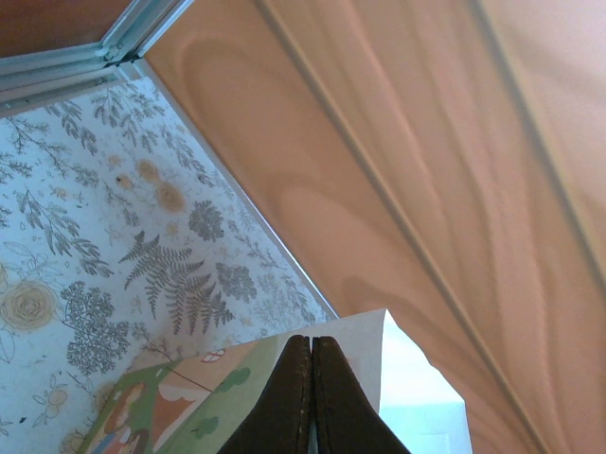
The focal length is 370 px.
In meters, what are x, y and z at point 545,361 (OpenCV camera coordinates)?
(0.406, 0.228, 0.612)

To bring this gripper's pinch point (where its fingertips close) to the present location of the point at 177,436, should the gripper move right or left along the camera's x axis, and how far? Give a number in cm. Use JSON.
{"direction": "left", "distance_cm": 7.6}

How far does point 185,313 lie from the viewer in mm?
412

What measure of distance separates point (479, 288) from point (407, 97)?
1.051ft

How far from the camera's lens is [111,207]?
38.8 cm

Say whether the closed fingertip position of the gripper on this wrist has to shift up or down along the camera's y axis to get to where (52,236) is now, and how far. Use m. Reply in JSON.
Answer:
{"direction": "up", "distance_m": 0.023}

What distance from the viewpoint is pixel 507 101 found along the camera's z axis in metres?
0.434

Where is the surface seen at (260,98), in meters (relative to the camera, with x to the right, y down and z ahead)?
(-0.060, -0.181, 0.523)

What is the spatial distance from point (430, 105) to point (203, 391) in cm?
41.0

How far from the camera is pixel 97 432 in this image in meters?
0.289

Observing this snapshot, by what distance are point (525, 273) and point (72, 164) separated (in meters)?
0.604

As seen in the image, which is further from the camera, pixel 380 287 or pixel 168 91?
pixel 380 287

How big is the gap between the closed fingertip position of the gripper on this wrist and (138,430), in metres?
0.221

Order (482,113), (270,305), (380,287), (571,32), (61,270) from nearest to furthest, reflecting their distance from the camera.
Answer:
1. (61,270)
2. (571,32)
3. (482,113)
4. (270,305)
5. (380,287)

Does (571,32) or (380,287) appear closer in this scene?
(571,32)

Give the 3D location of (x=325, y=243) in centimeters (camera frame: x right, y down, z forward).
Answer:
(3.6, 2.9, 62.0)

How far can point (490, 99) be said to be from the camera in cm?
43.8

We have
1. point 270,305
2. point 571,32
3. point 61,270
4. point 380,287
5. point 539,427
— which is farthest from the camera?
point 539,427

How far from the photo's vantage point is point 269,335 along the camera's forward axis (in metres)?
0.504

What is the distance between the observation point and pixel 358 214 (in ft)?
1.884

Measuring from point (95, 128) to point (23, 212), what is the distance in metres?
0.132

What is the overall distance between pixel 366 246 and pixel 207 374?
39.5cm

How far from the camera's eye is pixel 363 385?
16.9 cm

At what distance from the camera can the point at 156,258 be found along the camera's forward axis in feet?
1.345

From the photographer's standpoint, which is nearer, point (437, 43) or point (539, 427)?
point (437, 43)

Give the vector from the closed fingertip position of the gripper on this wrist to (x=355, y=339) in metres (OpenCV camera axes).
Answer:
(0.025, 0.026, 0.097)

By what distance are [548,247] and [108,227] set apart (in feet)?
1.835
